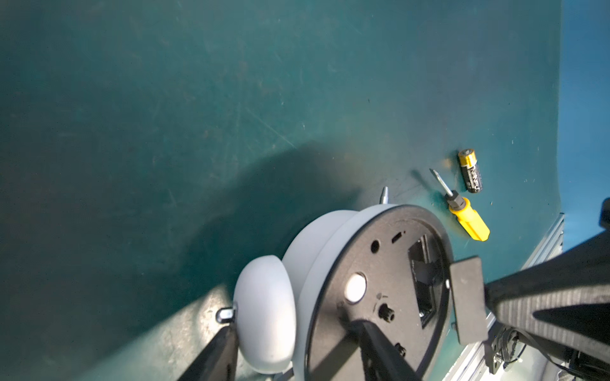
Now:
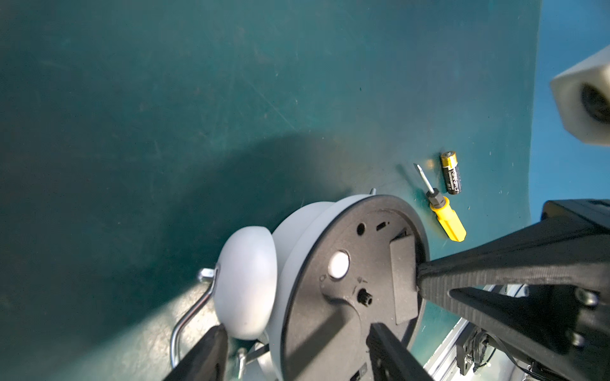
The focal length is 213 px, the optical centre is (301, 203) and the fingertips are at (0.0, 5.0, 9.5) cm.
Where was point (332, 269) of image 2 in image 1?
[348, 293]
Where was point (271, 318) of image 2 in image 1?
[294, 349]
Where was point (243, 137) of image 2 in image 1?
[253, 171]
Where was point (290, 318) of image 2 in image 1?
[311, 346]
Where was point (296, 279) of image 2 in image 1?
[314, 311]
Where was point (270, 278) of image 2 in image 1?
[289, 311]
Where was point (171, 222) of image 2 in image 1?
[190, 264]
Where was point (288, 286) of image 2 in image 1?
[306, 318]
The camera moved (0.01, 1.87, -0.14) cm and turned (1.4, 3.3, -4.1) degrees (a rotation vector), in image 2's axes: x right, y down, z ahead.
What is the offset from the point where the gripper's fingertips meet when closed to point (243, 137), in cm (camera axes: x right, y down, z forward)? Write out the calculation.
Match in image 1: (253, 171)
Lens distortion: small
With the camera's turn undone = (253, 171) rotated by (-1.4, -3.3, 4.1) degrees = (242, 172)
Shift in y = 172 - 137 = 35 px
Pixels from centre = 172 - 203 = -31 px
Depth = (focal length * move down - pixels from centre * move ahead) / shift = (213 * 1.87 - (-31) * (-0.14)) / 35 = (398.31 - 4.34) / 35 = 393.97 / 35 = 11.3 cm
Right of the camera ≈ -3.1 cm
Down from the camera ≈ -3.3 cm
From the fingertips = (right, down, depth) - fingertips = (-3.1, -3.3, 11.3) - (0.0, 5.0, 9.5) = (-3.1, -8.3, 1.8) cm
Between the fingers? no
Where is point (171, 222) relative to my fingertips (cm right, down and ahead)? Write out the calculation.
Match in image 1: (190, 264)
Lens distortion: small
With the camera's turn undone = (190, 264) rotated by (-1.4, -3.3, 4.1) degrees = (169, 263)
Shift in y = 263 - 222 = 41 px
Pixels from centre = 263 - 203 = 60 px
Depth = (focal length * move down - pixels from centre * move ahead) / shift = (213 * 1.87 - 60 * (-0.14)) / 41 = (398.31 - (-8.4)) / 41 = 406.71 / 41 = 9.9 cm
Right of the camera = (x - centre x) * depth / focal length = (171 - 301) * 9.9 / 213 = -6.0 cm
Down from the camera = (y - centre y) * depth / focal length = (222 - 203) * 9.9 / 213 = 0.9 cm
From the fingertips = (right, down, depth) - fingertips = (-6.0, 0.9, 9.9) - (0.0, 5.0, 9.5) = (-6.0, -4.1, 0.4) cm
Between the fingers? no
